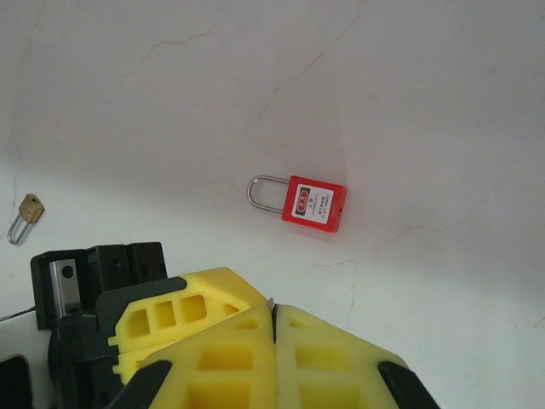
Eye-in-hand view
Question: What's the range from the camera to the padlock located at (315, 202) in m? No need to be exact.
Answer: about 0.27m

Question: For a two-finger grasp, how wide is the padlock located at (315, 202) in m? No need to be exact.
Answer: about 0.04m

